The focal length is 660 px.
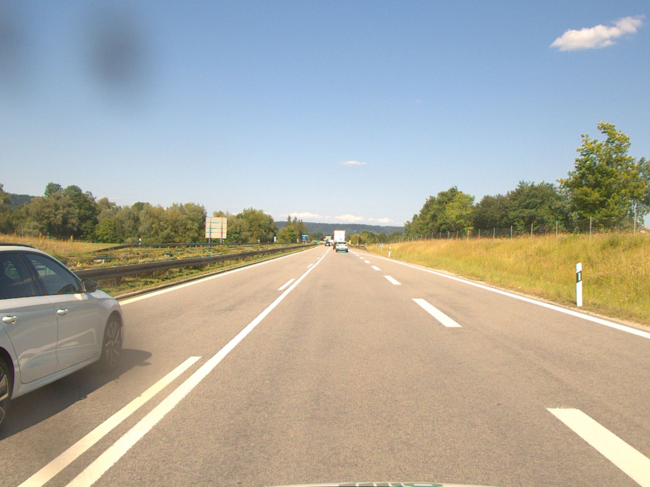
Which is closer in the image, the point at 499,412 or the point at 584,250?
the point at 499,412

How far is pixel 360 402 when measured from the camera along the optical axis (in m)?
6.32

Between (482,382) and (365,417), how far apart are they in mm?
2049

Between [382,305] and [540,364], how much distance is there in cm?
766

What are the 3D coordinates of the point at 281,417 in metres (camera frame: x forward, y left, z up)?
(5.75, 0.38, -1.45)

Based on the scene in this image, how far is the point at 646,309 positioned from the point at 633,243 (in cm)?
1280

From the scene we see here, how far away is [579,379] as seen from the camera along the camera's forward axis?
7260 mm

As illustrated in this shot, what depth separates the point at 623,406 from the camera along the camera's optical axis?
242 inches

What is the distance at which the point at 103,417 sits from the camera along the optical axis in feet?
19.1

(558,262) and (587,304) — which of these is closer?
(587,304)

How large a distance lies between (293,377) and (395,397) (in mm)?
1450

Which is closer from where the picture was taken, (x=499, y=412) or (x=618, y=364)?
(x=499, y=412)

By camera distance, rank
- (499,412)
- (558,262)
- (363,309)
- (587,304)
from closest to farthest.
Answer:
(499,412)
(363,309)
(587,304)
(558,262)

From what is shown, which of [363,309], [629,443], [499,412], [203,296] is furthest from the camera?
[203,296]

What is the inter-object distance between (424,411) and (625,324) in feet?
26.2

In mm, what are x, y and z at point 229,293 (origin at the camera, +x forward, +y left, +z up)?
(19178, 2763, -1388)

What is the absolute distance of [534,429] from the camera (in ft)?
17.7

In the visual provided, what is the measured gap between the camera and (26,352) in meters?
5.59

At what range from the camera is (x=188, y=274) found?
26809 mm

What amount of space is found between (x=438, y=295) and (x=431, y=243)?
5651 centimetres

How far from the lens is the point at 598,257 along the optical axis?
86.5 ft

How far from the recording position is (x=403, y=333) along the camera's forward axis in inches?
422

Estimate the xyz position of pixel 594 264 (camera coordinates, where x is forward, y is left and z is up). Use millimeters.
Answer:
(26060, -10904, -813)
